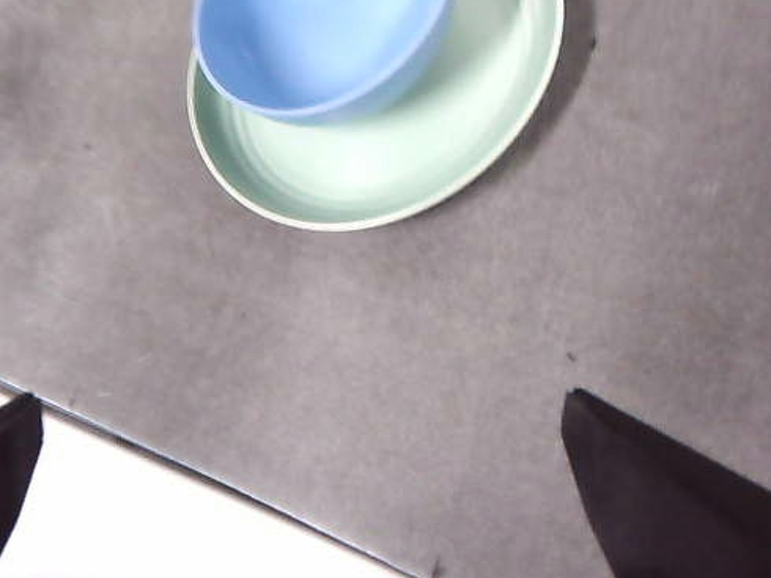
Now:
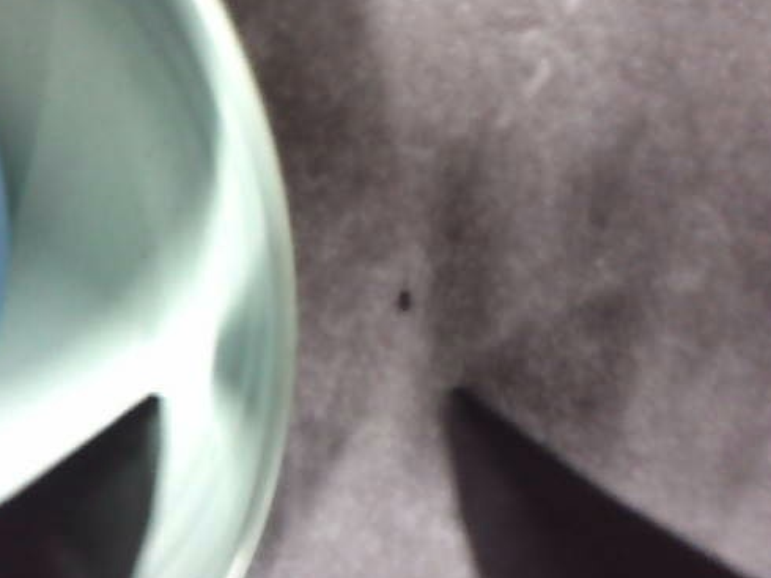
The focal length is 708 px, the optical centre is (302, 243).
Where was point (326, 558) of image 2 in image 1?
[558, 141]
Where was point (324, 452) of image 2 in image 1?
[557, 100]
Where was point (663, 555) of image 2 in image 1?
on the gripper
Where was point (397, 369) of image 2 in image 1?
[589, 62]
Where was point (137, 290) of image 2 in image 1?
[475, 54]
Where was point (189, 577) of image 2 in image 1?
[508, 122]
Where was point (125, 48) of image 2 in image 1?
out of view
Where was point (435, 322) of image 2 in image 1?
[605, 43]
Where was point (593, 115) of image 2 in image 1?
out of view
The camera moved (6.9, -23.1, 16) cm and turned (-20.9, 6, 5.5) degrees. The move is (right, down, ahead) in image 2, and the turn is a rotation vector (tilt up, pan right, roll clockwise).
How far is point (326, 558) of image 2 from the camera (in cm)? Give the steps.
In image 1: (558, 141)
Lens distortion: small
Corrected for the turn = (558, 141) rotated by (20.9, -6, -5.5) degrees = (480, -167)
Disparity in y = -167 − 558 = -725 px
Pixels from centre = -167 − 243 = -410 px
Depth = (focal length × move down − pixels from centre × move ahead) ÷ disparity = (708 × (-23.1) − (-410) × 16) ÷ (-725) = (-16354.8 − (-6560)) ÷ (-725) = -9794.8 ÷ (-725) = 13.5 cm
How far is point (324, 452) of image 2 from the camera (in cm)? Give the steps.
In image 1: (557, 100)
Lens distortion: small
Corrected for the turn = (557, 100) rotated by (20.9, -6, -5.5) degrees = (479, -219)
Disparity in y = -219 − 452 = -671 px
Pixels from centre = -219 − 243 = -462 px
Depth = (focal length × move down − pixels from centre × move ahead) ÷ disparity = (708 × (-23.1) − (-462) × 16) ÷ (-671) = (-16354.8 − (-7392)) ÷ (-671) = -8962.8 ÷ (-671) = 13.4 cm
